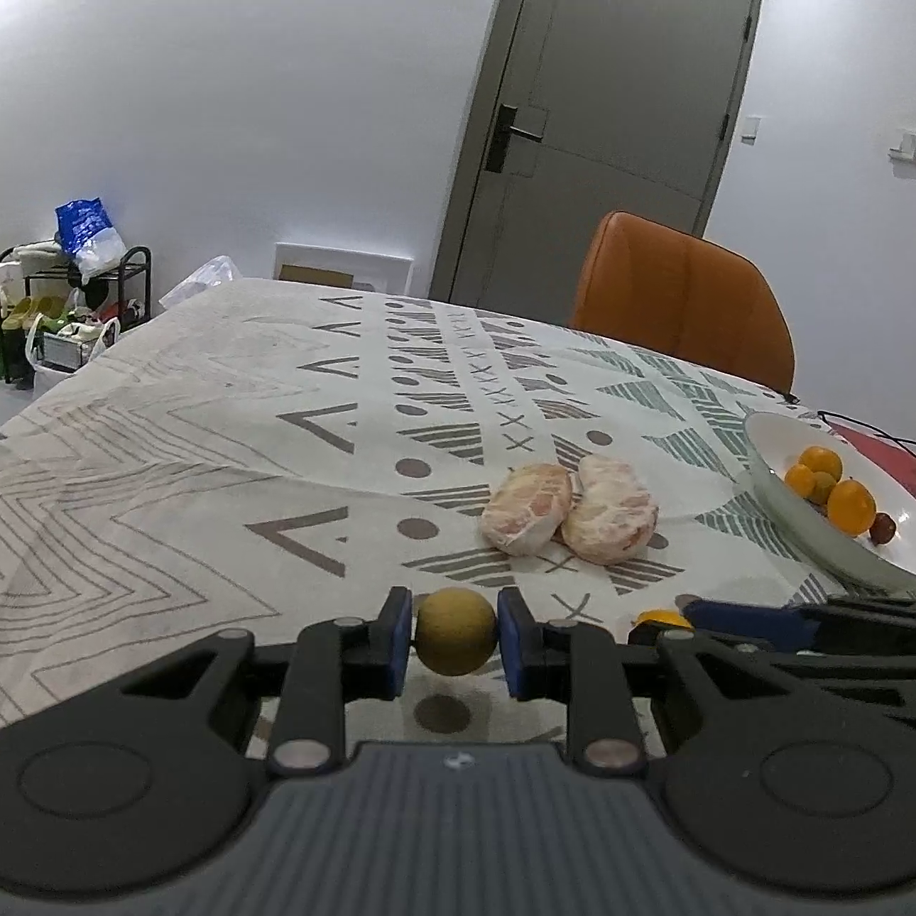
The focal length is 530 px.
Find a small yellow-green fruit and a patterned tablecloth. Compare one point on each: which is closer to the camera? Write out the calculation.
Small yellow-green fruit: pixel (455, 630), depth ≈ 12.6 cm
Patterned tablecloth: pixel (192, 454), depth ≈ 23.5 cm
Depths: 12.6 < 23.5
Closer to the camera: small yellow-green fruit
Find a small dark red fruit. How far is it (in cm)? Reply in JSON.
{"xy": [882, 527], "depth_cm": 30.6}
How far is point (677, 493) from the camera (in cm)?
30.7
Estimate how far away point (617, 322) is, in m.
0.752
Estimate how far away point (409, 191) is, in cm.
150.4
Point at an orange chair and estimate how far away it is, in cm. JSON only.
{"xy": [682, 300], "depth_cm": 82.9}
